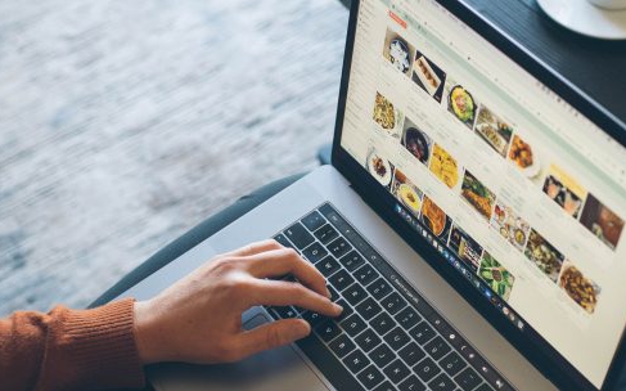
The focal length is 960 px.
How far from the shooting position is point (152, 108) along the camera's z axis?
83.0 inches

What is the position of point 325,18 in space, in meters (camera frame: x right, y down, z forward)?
(0.03, -0.40, 2.21)

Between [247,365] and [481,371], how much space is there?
0.24m

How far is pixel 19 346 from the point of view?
1.00m

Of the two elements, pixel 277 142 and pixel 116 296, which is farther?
pixel 277 142

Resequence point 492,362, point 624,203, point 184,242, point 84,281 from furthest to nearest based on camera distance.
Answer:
point 84,281 > point 184,242 > point 492,362 > point 624,203

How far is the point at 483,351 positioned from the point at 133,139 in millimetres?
1257

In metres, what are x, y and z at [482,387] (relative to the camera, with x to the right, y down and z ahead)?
(0.17, 0.19, 0.95)

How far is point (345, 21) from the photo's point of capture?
219cm

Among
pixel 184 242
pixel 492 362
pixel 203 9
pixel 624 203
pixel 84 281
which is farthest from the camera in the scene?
pixel 203 9

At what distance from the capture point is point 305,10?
2.23 meters

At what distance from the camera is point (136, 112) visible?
6.91 ft

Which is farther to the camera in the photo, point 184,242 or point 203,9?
point 203,9

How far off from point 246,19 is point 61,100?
1.48 ft

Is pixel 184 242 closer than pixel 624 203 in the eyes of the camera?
No

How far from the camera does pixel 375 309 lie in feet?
3.37

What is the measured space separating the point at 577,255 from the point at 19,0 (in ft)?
6.01

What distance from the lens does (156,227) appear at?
1930mm

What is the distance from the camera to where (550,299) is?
0.89 metres

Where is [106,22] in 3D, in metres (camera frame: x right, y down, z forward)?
(-0.48, -0.40, 2.27)

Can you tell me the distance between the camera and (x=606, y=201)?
789 mm

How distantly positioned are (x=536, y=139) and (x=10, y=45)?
1692 millimetres

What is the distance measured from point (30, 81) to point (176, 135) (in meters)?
0.38
